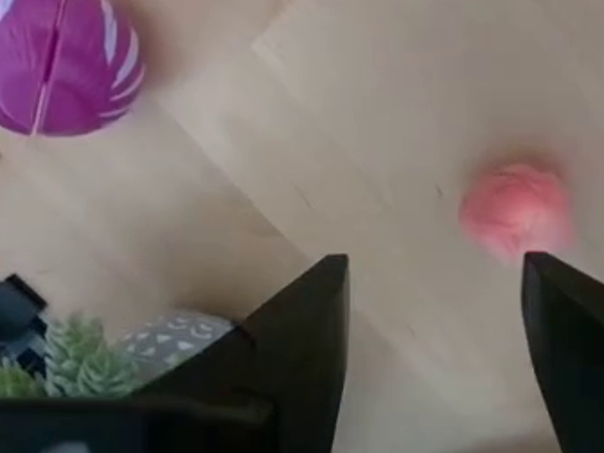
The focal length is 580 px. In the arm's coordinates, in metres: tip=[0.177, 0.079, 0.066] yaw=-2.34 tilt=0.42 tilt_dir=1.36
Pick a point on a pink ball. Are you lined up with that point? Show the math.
Pink ball: pixel (515, 209)
Spot straight below the gripper: (507, 111)
Error right in the picture: about 0.008 m
Error up in the picture: about -0.021 m
Picture right, in the arm's axes = (cos(yaw), sin(yaw)) = (cos(-2.34), sin(-2.34)) = (-0.696, -0.718)
Picture up, in the arm's axes = (-sin(yaw), cos(yaw)) = (0.718, -0.696)
Move = error right * picture right + error up * picture up = 0.008 * (-0.696, -0.718) + (-0.021) * (0.718, -0.696) = (-0.021, 0.009) m
Goal = tip + move = (0.177, 0.079) + (-0.021, 0.009) = (0.156, 0.088) m
Length of the move = sqrt((-0.021)^2 + 0.009^2) = 0.023 m
Lined up (within 0.02 m)? 0.023 >= 0.02, so no
